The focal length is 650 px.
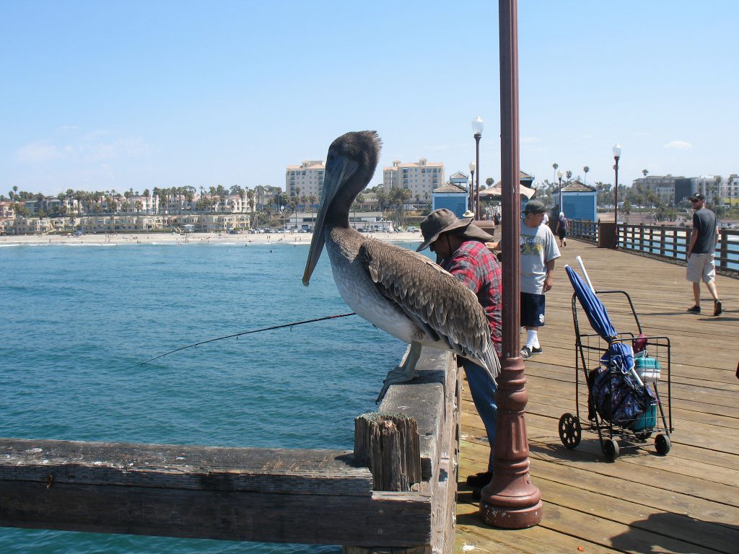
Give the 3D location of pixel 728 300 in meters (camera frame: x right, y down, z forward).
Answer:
(6.51, 0.43, 11.70)

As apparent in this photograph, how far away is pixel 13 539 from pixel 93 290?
41275 mm

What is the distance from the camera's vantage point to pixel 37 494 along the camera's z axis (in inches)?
81.6

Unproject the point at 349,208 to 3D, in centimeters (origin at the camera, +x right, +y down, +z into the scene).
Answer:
(-13, -45, 422)

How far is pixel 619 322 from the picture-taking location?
995 cm

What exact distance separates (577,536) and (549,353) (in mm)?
4579

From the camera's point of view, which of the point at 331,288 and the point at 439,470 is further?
the point at 331,288

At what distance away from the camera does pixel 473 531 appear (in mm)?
3650

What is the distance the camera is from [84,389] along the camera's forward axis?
686 inches

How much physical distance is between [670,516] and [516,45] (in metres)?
2.81

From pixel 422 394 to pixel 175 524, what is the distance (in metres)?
1.33

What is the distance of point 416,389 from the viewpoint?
312 cm

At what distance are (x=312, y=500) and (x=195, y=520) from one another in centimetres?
38

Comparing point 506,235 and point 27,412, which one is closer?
point 506,235

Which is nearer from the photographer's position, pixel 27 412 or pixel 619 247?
pixel 27 412

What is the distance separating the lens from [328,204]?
165 inches

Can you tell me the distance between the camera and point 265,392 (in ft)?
52.1

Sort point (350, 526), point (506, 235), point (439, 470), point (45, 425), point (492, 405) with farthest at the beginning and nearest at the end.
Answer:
1. point (45, 425)
2. point (492, 405)
3. point (506, 235)
4. point (439, 470)
5. point (350, 526)

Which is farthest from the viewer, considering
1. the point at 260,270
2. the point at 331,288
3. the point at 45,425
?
the point at 260,270

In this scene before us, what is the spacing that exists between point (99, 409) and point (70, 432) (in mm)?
1728

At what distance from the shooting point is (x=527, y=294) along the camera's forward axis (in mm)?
7102

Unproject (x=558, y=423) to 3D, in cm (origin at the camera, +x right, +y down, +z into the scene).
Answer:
(154, 118, 523)

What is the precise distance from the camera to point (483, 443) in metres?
5.20
